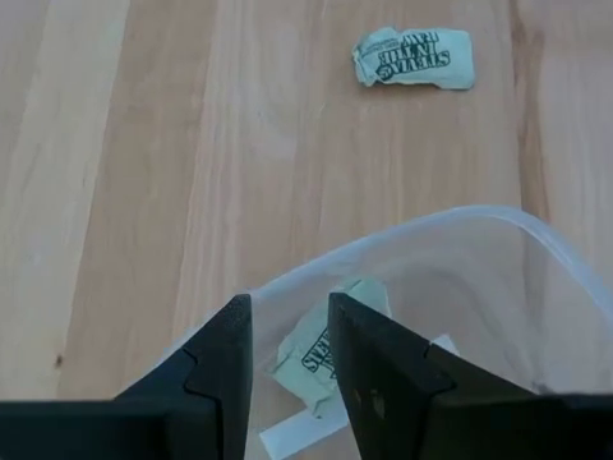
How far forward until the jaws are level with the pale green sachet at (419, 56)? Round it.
Something like 0.11 m.
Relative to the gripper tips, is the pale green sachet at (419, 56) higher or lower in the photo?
The pale green sachet at (419, 56) is higher in the photo.
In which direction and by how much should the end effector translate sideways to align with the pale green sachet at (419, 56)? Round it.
It's 0.07 m to the right.
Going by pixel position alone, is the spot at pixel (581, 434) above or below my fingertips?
The spot at pixel (581, 434) appears below the fingertips in the picture.
